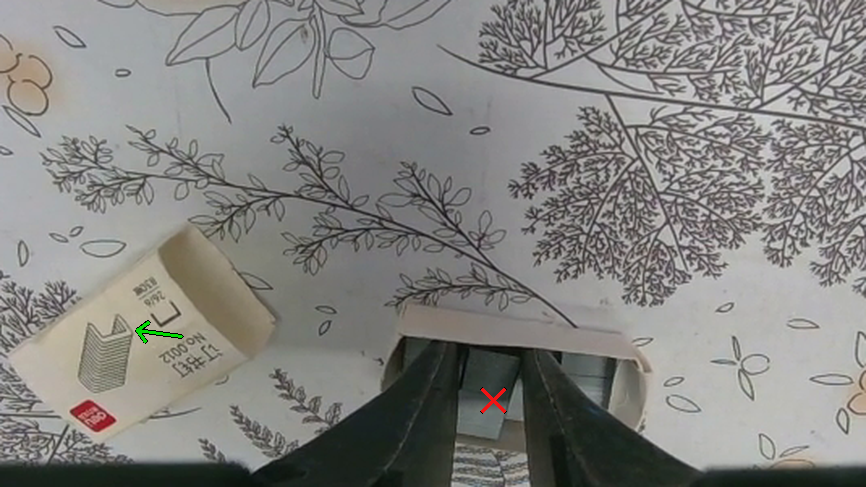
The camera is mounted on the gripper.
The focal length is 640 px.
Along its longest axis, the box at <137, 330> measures 6 cm.
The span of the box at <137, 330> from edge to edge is 3 cm.
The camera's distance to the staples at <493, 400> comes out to 16 cm.
